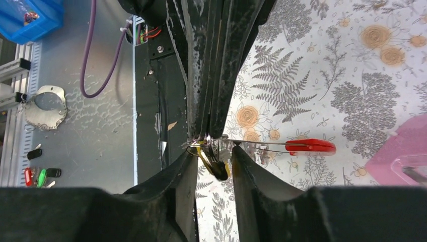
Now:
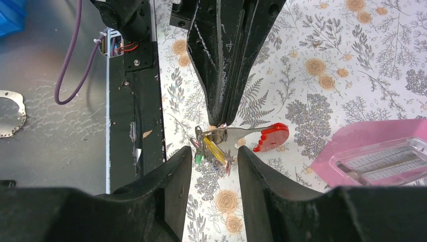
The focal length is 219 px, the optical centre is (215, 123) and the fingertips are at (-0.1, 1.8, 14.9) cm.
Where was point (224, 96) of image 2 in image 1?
[201, 93]
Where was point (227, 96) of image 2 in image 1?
[207, 92]
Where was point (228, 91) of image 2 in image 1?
[207, 86]
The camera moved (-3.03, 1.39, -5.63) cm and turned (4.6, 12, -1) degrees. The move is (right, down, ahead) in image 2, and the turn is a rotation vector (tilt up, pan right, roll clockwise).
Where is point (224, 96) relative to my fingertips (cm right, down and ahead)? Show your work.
Match in image 1: (201, 93)
Lens distortion: small
Corrected for the turn = (201, 93) rotated by (-4.6, -12, 1) degrees = (154, 109)
Parallax in x = 154 - 224 = -70 px
Pixels from centre = 154 - 215 = -61 px
Depth = (focal length × move right - pixels from centre × move ahead) / parallax = (219 × (-3.03) - (-61) × (-5.63)) / (-70) = (-663.57 - 343.43) / (-70) = -1007 / (-70) = 14.4 cm
Right of the camera = (x - centre x) × depth / focal length = (224 - 215) × 14.4 / 219 = 0.6 cm
Down from the camera = (y - centre y) × depth / focal length = (96 - 123) × 14.4 / 219 = -1.8 cm
From the fingertips = (right, down, depth) - fingertips = (0.6, -1.8, 14.4) - (-0.1, 1.8, 14.9) = (0.7, -3.6, -0.5) cm
Between the fingers? no
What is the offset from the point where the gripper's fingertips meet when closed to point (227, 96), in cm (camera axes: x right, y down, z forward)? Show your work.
Match in image 1: (207, 92)
Lens distortion: small
Corrected for the turn = (207, 92) rotated by (-4.6, -12, 1) degrees = (161, 109)
Parallax in x = 161 - 227 = -66 px
Pixels from centre = 161 - 215 = -54 px
Depth = (focal length × move right - pixels from centre × move ahead) / parallax = (219 × (-3.03) - (-54) × (-5.63)) / (-66) = (-663.57 - 304.02) / (-66) = -967.59 / (-66) = 14.7 cm
Right of the camera = (x - centre x) × depth / focal length = (227 - 215) × 14.7 / 219 = 0.8 cm
Down from the camera = (y - centre y) × depth / focal length = (96 - 123) × 14.7 / 219 = -1.8 cm
From the fingertips = (right, down, depth) - fingertips = (0.8, -1.8, 14.7) - (-0.1, 1.8, 14.9) = (0.9, -3.6, -0.2) cm
Between the fingers? no
